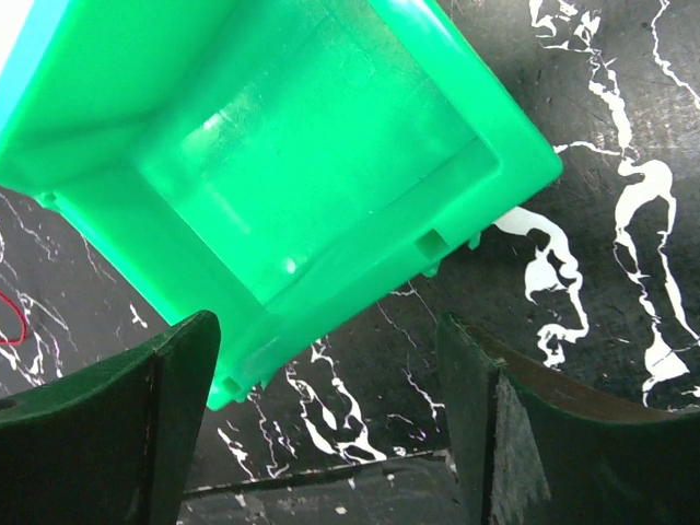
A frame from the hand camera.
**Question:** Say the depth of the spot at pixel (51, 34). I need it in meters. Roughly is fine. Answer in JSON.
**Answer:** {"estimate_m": 0.13}

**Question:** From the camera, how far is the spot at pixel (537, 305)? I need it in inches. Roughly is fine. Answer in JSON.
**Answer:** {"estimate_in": 8}

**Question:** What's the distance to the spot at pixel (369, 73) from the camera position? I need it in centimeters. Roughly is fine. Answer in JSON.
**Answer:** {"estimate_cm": 18}

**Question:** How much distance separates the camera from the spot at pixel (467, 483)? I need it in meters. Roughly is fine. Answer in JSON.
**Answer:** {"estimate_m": 0.10}

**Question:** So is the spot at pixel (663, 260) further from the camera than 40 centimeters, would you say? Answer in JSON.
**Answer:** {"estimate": false}

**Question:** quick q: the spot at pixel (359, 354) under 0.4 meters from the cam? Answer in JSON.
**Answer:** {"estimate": true}

